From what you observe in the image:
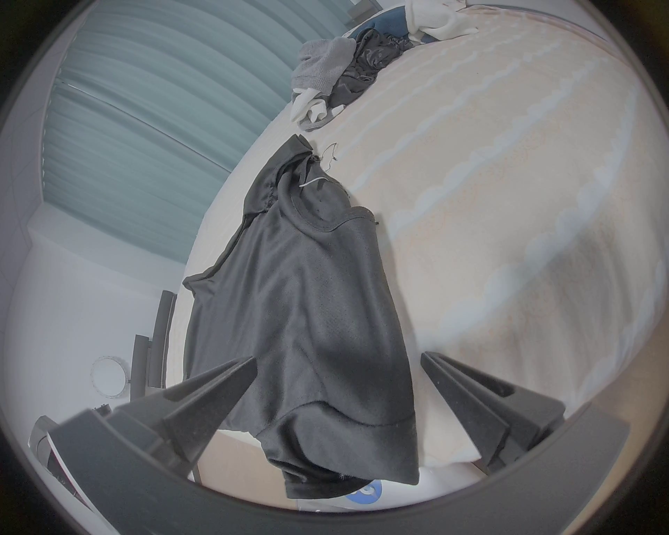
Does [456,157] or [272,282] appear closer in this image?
[456,157]

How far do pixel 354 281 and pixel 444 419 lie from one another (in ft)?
0.33

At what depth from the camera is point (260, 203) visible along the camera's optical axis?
0.918 feet

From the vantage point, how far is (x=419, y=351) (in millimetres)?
91

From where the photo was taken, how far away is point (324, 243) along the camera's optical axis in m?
0.16

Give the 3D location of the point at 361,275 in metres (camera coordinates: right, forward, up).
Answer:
(0.019, 0.121, -0.005)

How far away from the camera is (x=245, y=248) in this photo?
0.953ft

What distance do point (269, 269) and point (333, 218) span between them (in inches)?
3.87

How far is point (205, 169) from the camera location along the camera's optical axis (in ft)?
4.25

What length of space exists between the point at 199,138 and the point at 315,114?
60.78 inches

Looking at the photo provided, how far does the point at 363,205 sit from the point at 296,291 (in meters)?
0.10

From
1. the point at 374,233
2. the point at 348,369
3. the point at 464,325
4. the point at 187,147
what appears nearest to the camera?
the point at 464,325

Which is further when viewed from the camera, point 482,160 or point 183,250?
point 183,250

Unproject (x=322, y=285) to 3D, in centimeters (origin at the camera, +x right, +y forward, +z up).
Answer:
(-0.9, 14.4, -1.4)

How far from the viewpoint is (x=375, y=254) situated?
0.395 ft

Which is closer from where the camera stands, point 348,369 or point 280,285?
point 348,369

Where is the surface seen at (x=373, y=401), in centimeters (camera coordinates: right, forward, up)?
(2.2, 8.6, -7.5)

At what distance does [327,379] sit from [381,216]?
12.6cm

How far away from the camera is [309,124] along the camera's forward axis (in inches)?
11.92

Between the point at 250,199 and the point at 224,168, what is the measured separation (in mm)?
1571

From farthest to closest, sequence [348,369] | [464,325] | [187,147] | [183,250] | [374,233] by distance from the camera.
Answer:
[183,250] → [187,147] → [374,233] → [348,369] → [464,325]

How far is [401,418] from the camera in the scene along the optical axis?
0.253ft

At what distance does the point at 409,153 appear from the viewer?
0.14 m
